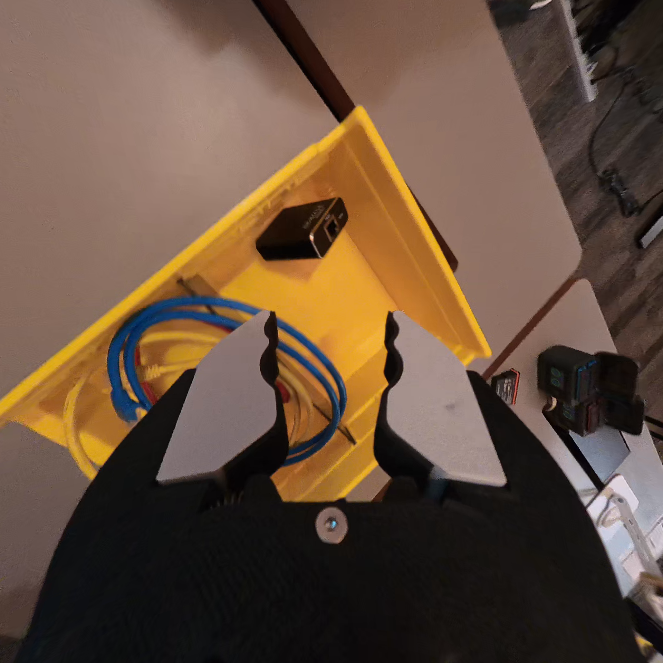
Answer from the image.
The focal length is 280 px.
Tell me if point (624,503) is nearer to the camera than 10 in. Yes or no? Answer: no
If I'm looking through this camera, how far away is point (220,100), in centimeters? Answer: Close to 22 cm.
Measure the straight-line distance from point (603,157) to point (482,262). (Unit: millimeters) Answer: They're about 1592 mm apart.
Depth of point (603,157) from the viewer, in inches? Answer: Roughly 50 in from the viewpoint.
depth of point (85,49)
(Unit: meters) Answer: That's 0.18 m.
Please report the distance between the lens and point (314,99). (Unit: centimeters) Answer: Roughly 23 cm.
